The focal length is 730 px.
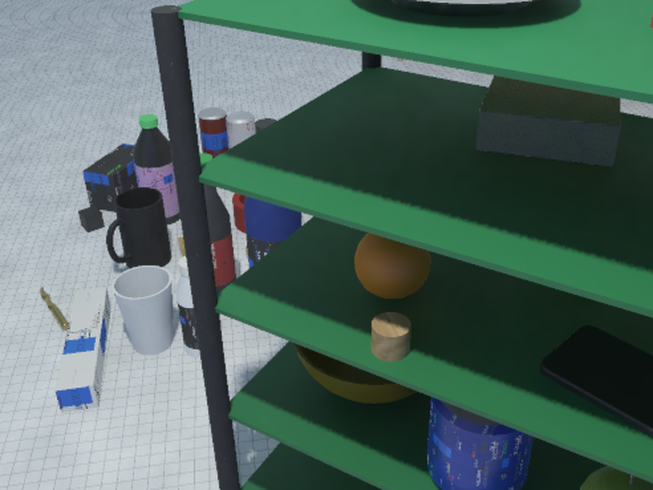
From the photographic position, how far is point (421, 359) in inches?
23.31

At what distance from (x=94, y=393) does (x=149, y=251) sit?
29.6cm

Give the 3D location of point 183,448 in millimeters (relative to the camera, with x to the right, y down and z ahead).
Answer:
(-165, 236, 871)

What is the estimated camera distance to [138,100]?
1800mm

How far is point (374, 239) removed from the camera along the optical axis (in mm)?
635

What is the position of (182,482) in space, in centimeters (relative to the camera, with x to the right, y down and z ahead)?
(-15.9, 26.2, 82.9)

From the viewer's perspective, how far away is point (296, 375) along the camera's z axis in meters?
0.771

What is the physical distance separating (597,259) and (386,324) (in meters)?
0.182

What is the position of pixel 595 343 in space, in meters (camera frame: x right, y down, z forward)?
(0.218, 0.080, 0.590)

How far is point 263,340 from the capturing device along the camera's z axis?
1.029 meters

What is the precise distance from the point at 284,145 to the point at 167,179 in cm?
66.7

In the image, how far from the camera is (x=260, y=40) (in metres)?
2.197

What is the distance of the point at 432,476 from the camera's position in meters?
0.646

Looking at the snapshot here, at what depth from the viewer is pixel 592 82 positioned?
1.263ft

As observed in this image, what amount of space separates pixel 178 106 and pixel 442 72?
1.495 metres

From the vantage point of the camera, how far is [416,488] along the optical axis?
64.6 centimetres

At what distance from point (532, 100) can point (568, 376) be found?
0.231 m
